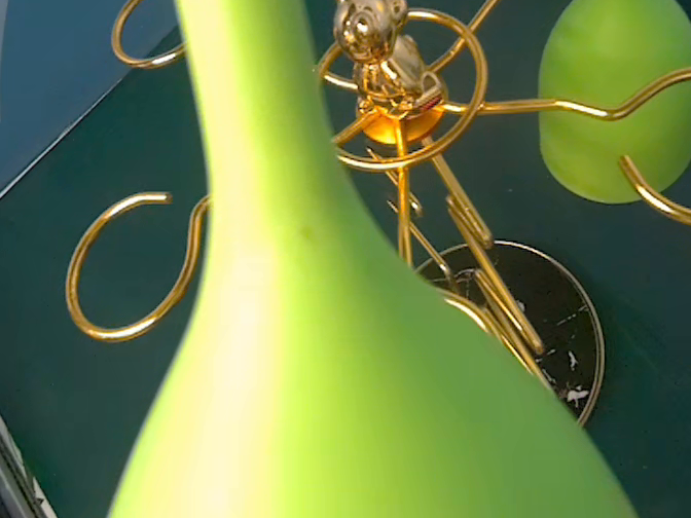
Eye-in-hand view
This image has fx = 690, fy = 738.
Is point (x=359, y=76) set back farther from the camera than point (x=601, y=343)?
No.
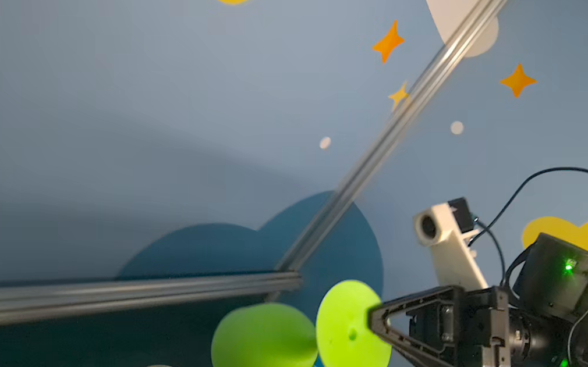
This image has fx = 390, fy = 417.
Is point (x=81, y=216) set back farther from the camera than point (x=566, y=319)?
Yes.
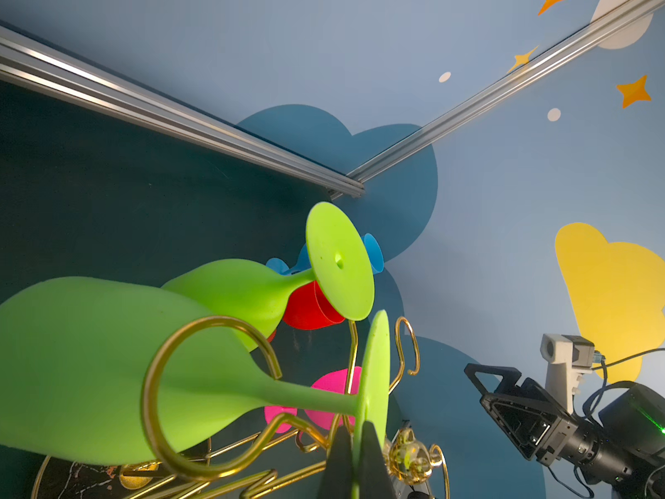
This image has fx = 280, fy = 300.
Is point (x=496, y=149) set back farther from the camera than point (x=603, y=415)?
Yes.
